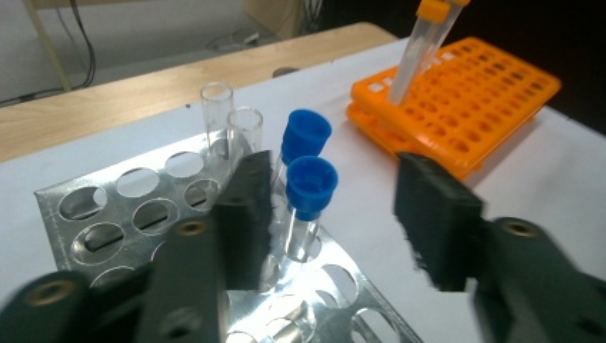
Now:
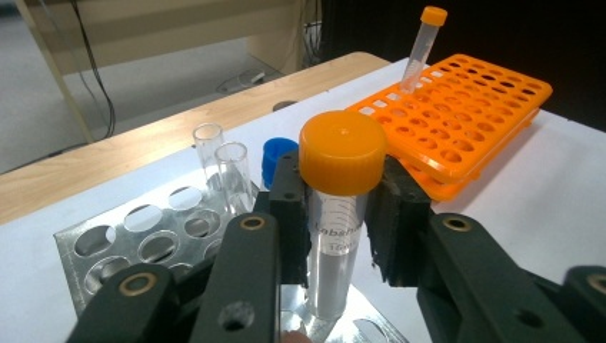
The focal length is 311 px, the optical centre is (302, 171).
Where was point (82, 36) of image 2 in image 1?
out of view
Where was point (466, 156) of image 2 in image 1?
[473, 147]
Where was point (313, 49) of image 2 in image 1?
[312, 14]
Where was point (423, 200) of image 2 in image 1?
[476, 204]
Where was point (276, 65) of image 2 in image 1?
[272, 27]
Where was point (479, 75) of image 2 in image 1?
[490, 62]
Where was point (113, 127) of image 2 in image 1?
[93, 75]
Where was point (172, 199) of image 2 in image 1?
[170, 164]
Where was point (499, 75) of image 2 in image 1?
[510, 65]
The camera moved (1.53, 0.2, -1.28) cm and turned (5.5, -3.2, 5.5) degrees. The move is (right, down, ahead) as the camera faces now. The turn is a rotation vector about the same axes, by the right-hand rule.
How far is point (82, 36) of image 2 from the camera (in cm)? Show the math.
Same point in image 1: out of view, so can't triangulate
Depth ≈ 113.9 cm
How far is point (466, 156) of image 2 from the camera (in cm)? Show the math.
Same point in image 1: (473, 147)
Lens distortion: small
Corrected for the turn = (473, 147) rotated by (-5.5, 3.2, -5.5) degrees = (494, 159)
Shift in x = 494 − 466 = 28 px
Pixels from centre = 494 − 302 = 192 px
Depth = (focal length × move right − pixels from centre × move ahead) / shift = (311 × 1.53 − 192 × (-1.28)) / 28 = (475.83 − (-245.76)) / 28 = 721.59 / 28 = 25.8 cm
